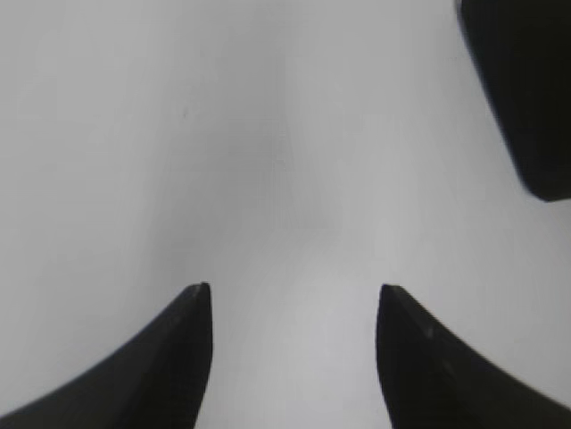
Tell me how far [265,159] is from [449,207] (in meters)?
0.130

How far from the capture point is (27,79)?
30.8 centimetres

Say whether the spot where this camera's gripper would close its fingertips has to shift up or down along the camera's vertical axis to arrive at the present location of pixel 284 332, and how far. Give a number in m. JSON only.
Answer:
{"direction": "down", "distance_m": 0.057}

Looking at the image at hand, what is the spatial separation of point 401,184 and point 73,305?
9.51 inches

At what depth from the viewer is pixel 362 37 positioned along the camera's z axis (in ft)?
0.998

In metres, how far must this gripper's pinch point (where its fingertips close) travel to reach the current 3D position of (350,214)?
0.189

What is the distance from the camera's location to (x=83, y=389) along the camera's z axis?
0.071 metres

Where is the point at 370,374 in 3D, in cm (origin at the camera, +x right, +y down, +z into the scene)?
(5.8, 12.0, 30.2)

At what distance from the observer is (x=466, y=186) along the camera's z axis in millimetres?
301

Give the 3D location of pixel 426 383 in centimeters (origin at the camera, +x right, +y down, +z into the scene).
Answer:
(2.7, 3.5, 8.4)

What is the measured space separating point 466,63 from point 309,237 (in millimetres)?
160

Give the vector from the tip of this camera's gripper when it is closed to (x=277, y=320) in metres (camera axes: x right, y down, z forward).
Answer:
(-0.008, 0.048, 0.184)

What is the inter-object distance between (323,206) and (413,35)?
5.21 inches

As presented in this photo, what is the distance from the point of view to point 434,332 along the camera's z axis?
0.091m

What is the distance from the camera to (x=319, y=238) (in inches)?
11.94

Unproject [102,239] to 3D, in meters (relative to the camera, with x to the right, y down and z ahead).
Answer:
(-0.127, 0.028, 0.307)

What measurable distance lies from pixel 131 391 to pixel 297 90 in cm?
25.9

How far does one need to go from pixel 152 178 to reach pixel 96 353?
12.7 centimetres

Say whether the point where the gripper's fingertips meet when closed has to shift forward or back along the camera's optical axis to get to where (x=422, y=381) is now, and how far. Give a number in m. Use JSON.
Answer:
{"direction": "back", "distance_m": 0.034}

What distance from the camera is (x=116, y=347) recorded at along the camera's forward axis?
1.007ft

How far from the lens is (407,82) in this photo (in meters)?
0.303

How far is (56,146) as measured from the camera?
0.308 m
